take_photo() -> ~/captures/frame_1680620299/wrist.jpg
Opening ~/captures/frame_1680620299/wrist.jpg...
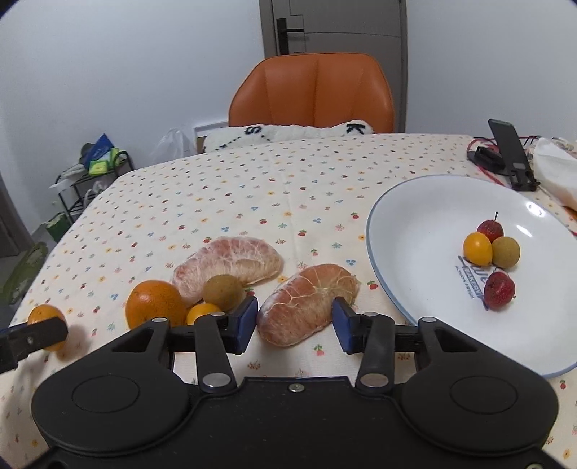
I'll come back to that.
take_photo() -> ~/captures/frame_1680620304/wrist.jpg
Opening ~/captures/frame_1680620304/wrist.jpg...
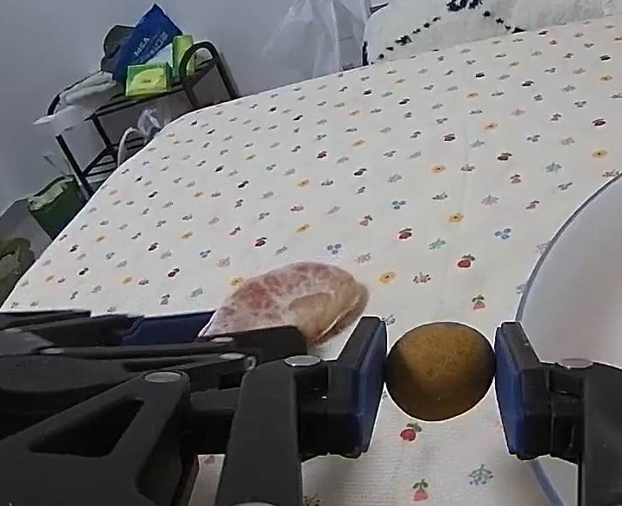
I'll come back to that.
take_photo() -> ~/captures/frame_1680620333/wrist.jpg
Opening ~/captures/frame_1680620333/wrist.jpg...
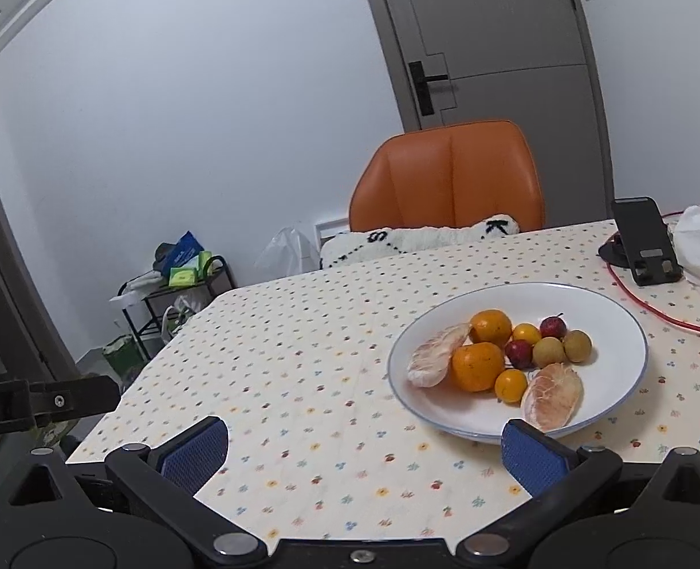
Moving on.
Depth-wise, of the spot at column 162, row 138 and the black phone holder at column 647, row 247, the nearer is the black phone holder at column 647, row 247.
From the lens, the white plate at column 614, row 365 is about 27.6 cm away.
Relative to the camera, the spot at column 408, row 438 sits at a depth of 30.2 cm.
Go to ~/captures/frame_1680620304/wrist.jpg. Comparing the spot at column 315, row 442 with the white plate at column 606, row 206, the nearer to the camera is the spot at column 315, row 442.
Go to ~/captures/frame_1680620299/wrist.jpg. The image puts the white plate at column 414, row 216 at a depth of 21.0 cm.
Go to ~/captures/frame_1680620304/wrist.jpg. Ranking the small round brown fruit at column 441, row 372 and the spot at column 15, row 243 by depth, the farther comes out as the spot at column 15, row 243.
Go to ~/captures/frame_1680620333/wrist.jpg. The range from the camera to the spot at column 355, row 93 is 169.2 cm.
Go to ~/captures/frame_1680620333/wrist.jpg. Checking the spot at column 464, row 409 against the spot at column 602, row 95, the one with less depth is the spot at column 464, row 409.
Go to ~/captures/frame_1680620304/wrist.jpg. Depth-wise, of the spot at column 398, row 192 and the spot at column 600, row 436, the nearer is the spot at column 600, row 436.
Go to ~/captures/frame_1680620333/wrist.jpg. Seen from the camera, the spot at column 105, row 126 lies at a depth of 190.4 cm.
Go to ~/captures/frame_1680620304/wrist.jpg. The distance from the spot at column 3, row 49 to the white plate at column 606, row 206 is 249.6 cm.
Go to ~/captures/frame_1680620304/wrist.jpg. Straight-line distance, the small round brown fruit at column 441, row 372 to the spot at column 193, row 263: 26.5 cm.
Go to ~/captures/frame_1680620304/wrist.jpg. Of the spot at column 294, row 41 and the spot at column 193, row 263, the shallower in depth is the spot at column 193, row 263.
